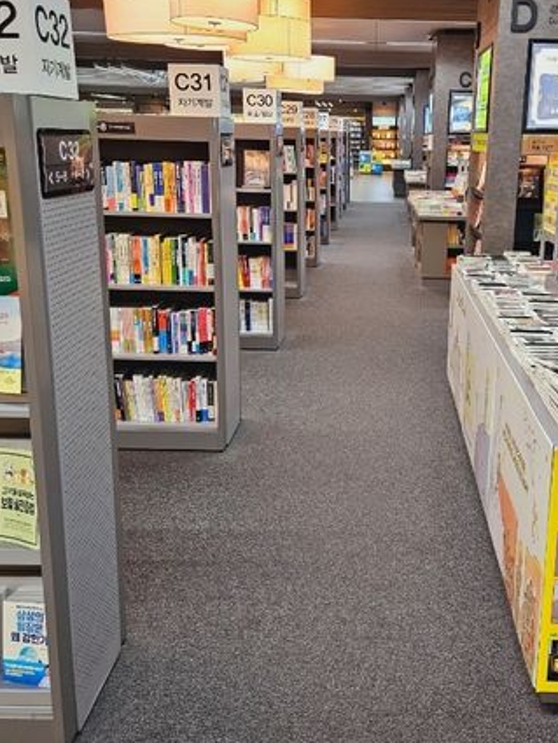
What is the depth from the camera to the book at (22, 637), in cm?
231.6
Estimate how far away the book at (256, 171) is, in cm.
668.4
